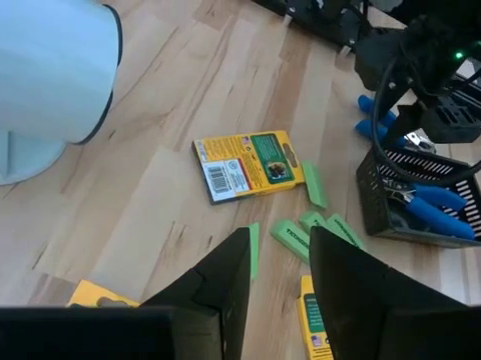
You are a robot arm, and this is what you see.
The box at (x=250, y=166): left or right of the hand?
=> Left.
From the wrist camera, does the blue pliers at (x=422, y=198) show up left or right of the gripper?
=> Right.
Tell me whether the jaws would still fall short of the box at (x=250, y=166) once pushed 100 millimetres along their axis.
=> Yes.
